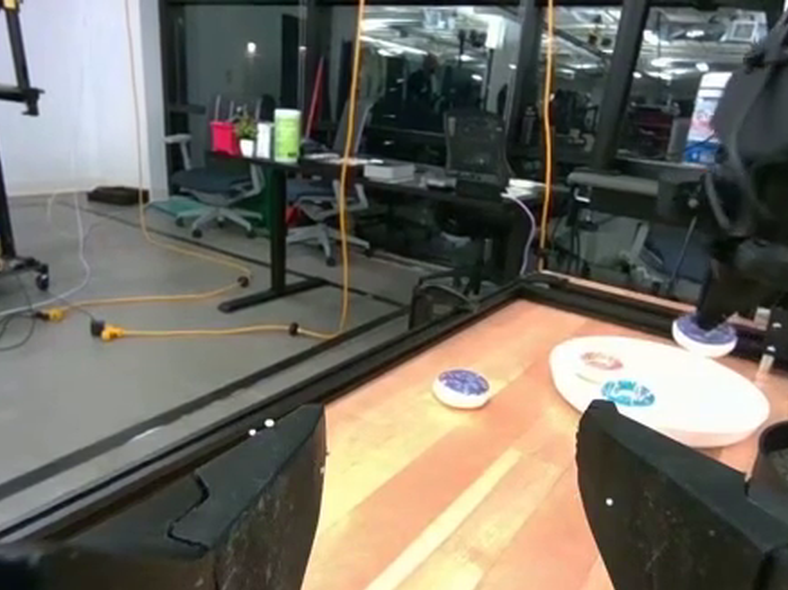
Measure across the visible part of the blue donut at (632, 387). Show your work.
Actual size ≈ 4.7 cm
Edges: (601, 390), (653, 395)
Size in the image = √((653 - 601)² + (395 - 390)²) = 52 px
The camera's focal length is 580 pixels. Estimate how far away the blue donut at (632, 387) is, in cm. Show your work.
Depth = focal length · actual size / size in the image = 580 · 4.7 / 52 = 52.4 cm
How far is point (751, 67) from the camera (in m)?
0.39
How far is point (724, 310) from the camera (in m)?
0.50
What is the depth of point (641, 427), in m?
0.09
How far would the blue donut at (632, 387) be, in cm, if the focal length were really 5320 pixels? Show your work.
Depth = focal length · actual size / size in the image = 5320 · 4.7 / 52 = 480.8 cm
